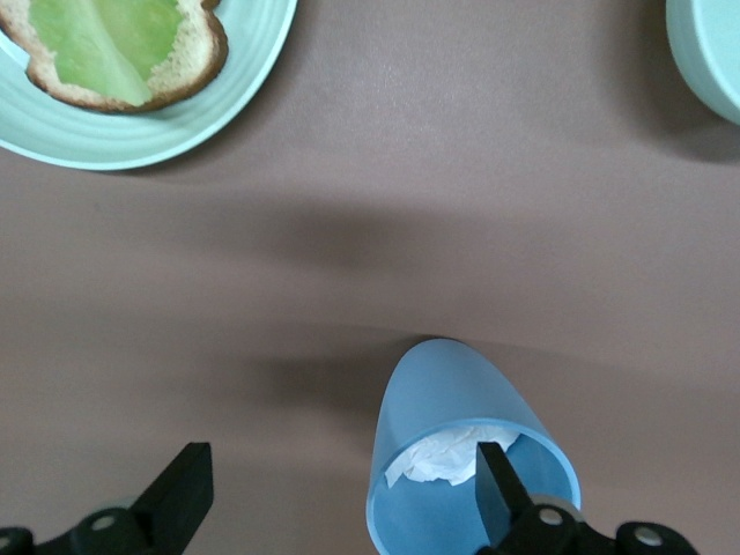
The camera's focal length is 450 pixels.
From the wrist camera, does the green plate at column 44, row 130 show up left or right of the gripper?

Confirmed: left.

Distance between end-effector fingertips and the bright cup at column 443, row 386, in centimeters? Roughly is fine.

About 5cm straight-line.

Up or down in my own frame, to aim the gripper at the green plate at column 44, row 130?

Shift up.

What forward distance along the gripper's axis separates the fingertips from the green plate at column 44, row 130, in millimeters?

62mm more.

